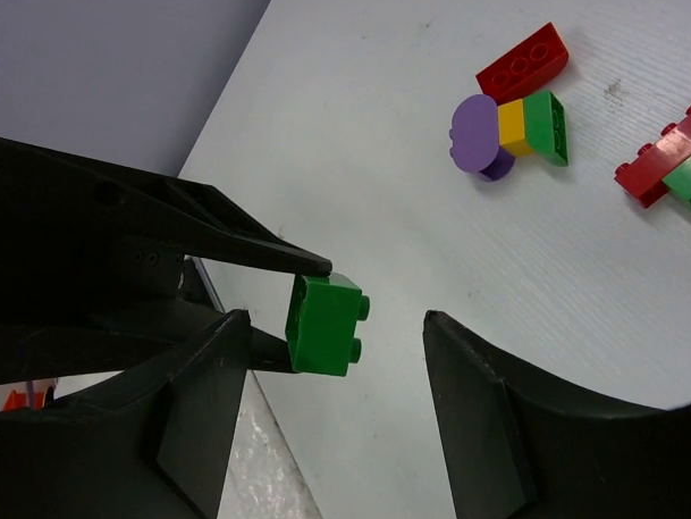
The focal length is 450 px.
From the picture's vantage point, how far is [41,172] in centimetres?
12.9

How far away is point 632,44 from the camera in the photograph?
309 millimetres

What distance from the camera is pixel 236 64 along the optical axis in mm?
695

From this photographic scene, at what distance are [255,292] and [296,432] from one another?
0.172m

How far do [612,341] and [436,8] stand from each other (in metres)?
0.333

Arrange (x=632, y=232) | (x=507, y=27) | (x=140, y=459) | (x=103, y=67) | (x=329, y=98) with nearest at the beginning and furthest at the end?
(x=140, y=459), (x=632, y=232), (x=507, y=27), (x=329, y=98), (x=103, y=67)

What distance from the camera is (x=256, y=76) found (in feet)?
2.012

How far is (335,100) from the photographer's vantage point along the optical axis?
1.638 feet

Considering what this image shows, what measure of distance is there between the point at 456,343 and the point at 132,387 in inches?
2.84

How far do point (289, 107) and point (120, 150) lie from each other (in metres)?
0.320

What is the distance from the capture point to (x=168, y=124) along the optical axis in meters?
0.708

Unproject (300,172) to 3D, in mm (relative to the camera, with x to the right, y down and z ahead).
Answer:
(-53, -103, 524)

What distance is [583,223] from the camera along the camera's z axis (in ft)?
1.035

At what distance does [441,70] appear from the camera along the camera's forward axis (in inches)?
16.18

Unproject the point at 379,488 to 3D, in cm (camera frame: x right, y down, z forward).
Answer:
(3.0, 20.3, 39.6)

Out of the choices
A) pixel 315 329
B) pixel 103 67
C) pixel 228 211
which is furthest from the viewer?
pixel 103 67

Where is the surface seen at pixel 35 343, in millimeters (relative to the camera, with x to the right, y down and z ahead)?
(-98, 26, 137)

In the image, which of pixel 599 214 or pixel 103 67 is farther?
pixel 103 67

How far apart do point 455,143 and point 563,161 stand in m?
0.080

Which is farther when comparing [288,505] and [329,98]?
[329,98]

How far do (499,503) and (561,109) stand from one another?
31.8cm

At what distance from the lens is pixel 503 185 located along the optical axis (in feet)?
1.173

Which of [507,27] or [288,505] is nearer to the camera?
[507,27]
